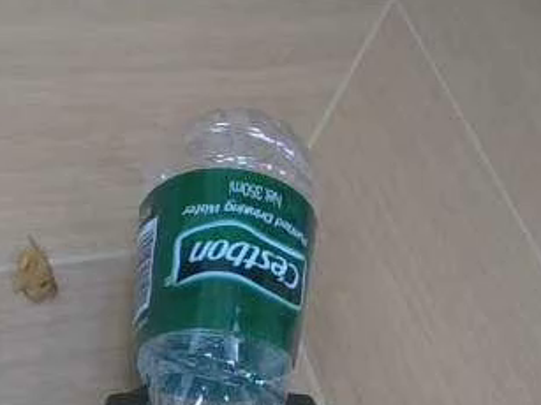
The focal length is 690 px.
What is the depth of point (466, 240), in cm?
31.9
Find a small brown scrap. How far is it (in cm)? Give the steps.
Pixel: (34, 270)
Opposite edges: (24, 247), (40, 301)
Size in the image = √((40 - 24)² + (301 - 247)²) = 56 px
Actual size ≈ 2.0 cm
Depth = focal length · actual size / size in the image = 690 · 2.0 / 56 = 24.6 cm
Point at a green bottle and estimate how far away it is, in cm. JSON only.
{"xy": [226, 266], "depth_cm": 18.2}
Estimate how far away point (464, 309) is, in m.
0.299
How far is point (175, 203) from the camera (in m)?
0.193
